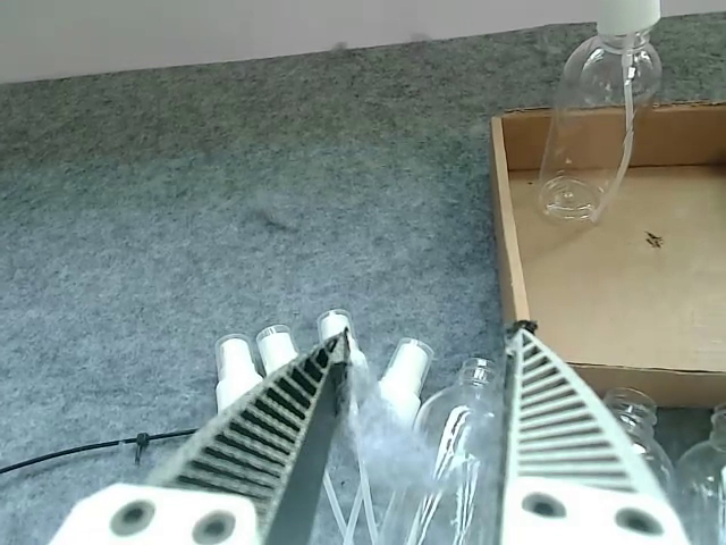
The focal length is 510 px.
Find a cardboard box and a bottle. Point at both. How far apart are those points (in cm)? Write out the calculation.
Cardboard box: pixel (629, 309), depth ≈ 24.8 cm
Bottle: pixel (614, 68), depth ≈ 21.7 cm
Gap across the image ≈ 10.6 cm
Depth gap = 24.8 - 21.7 = 3.1 cm
Total distance = √(gap across the image² + depth gap²) = √(10.6² + 3.1²) = 11.0 cm
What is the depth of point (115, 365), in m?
0.26
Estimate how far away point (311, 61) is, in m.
0.41
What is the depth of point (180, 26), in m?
0.41
